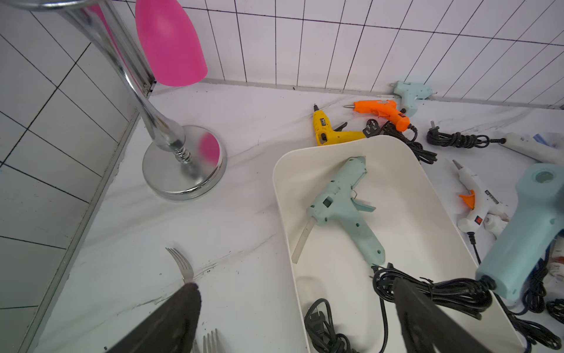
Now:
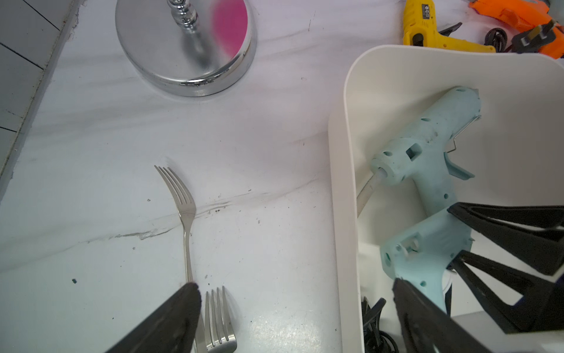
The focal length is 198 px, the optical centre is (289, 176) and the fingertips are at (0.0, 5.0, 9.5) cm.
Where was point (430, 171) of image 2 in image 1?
[343, 211]
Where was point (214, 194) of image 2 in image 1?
[206, 260]
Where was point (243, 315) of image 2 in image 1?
[232, 349]
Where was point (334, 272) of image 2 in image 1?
[297, 299]
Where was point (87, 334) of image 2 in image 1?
out of view
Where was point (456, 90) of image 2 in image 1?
[349, 160]
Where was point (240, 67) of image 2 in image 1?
[218, 175]
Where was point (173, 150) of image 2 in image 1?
[176, 236]
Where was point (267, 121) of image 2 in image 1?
[238, 203]
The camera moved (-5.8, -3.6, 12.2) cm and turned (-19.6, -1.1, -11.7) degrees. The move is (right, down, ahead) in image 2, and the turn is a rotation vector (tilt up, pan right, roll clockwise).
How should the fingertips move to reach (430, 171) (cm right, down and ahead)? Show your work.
Same point in image 1: (343, 211)
Lens distortion: small
Without the rotation = (343, 211) rotated by (19.6, 1.1, 11.7) degrees = (345, 154)
Disparity in x = 345 - 430 = -85 px
Pixels from centre = 345 - 289 = 56 px
Depth = (focal length * move right - pixels from centre * move ahead) / disparity = (198 * (-5.8) - 56 * 12.2) / (-85) = (-1148.4 - 683.2) / (-85) = -1831.6 / (-85) = 21.5 cm
Right of the camera = (x - centre x) * depth / focal length = (430 - 289) * 21.5 / 198 = 15.3 cm
Down from the camera = (y - centre y) * depth / focal length = (171 - 176) * 21.5 / 198 = -0.5 cm
From the fingertips = (right, down, depth) - fingertips = (15.3, -0.5, 21.5) - (0.0, 5.0, 9.5) = (15.3, -5.5, 12.0) cm
Would the fingertips close on that exact spot? no
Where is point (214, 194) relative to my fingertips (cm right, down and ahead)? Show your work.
Same point in image 1: (206, 260)
Lens distortion: small, but non-square pixels can throw off triangulation
Depth ~ 21.9 cm
Right of the camera = (x - centre x) * depth / focal length = (214 - 289) * 21.9 / 198 = -8.3 cm
Down from the camera = (y - centre y) * depth / focal length = (194 - 176) * 21.9 / 198 = 2.0 cm
From the fingertips = (right, down, depth) - fingertips = (-8.3, 2.0, 21.9) - (0.0, 5.0, 9.5) = (-8.3, -3.0, 12.4) cm
Would the fingertips close on that exact spot? no
